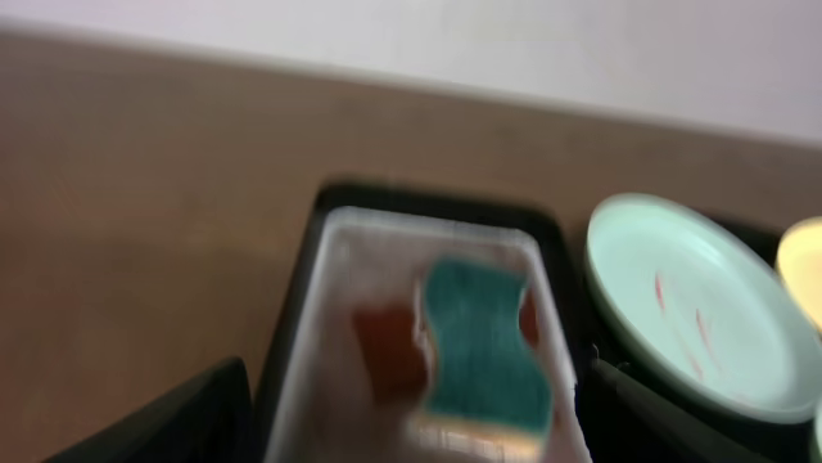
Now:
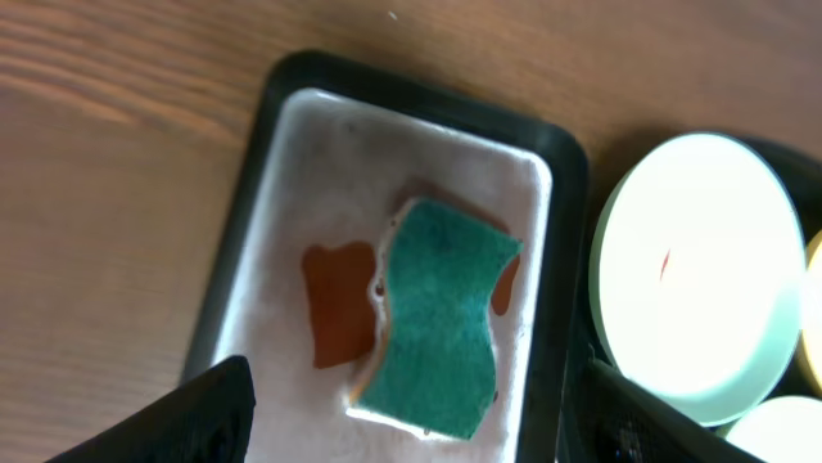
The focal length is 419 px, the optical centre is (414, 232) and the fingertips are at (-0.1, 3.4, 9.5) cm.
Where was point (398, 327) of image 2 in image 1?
[445, 346]
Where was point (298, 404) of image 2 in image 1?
[364, 440]
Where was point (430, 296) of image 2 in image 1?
[466, 317]
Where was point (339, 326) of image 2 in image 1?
[391, 365]
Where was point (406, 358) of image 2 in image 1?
[459, 369]
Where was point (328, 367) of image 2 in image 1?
[387, 403]
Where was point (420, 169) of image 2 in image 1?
[434, 250]
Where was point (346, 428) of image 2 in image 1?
[417, 460]
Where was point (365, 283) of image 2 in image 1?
[409, 332]
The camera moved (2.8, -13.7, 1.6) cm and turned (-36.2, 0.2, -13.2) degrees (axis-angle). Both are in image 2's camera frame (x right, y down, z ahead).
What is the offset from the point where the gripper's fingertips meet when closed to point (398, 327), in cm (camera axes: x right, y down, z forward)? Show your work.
Same point in image 1: (445, 346)
Lens distortion: small
Without the rotation = (445, 346) rotated by (36.2, -0.2, 13.2) degrees = (449, 78)
Disparity in y = 78 − 327 = -249 px
Pixels from centre = 78 − 232 = -154 px
Depth = (focal length × move down − pixels from centre × move ahead) ÷ disparity = (419 × (-13.7) − (-154) × 1.6) ÷ (-249) = (-5740.3 − (-246.4)) ÷ (-249) = -5493.9 ÷ (-249) = 22.1 cm
Right of the camera = (x − centre x) × depth ÷ focal length = (398 − 414) × 22.1 ÷ 419 = -0.8 cm
Down from the camera = (y − centre y) × depth ÷ focal length = (327 − 232) × 22.1 ÷ 419 = 5.0 cm
From the fingertips = (right, down, depth) − fingertips = (-0.8, 5.0, 22.1) − (-0.1, 3.4, 9.5) = (-0.7, 1.6, 12.6) cm
Would the fingertips close on that exact spot? no
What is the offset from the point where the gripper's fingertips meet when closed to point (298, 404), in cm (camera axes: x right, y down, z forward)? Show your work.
Same point in image 1: (364, 440)
Lens distortion: small
Without the rotation = (364, 440) rotated by (36.2, -0.2, 13.2) degrees = (354, 146)
Disparity in y = 146 − 404 = -258 px
Pixels from centre = 146 − 232 = -86 px
Depth = (focal length × move down − pixels from centre × move ahead) ÷ disparity = (419 × (-13.7) − (-86) × 1.6) ÷ (-258) = (-5740.3 − (-137.6)) ÷ (-258) = -5602.7 ÷ (-258) = 21.7 cm
Right of the camera = (x − centre x) × depth ÷ focal length = (298 − 414) × 21.7 ÷ 419 = -6.0 cm
Down from the camera = (y − centre y) × depth ÷ focal length = (404 − 232) × 21.7 ÷ 419 = 8.9 cm
From the fingertips = (right, down, depth) − fingertips = (-6.0, 8.9, 21.7) − (-0.1, 3.4, 9.5) = (-5.9, 5.5, 12.2) cm
Would the fingertips close on that exact spot? no
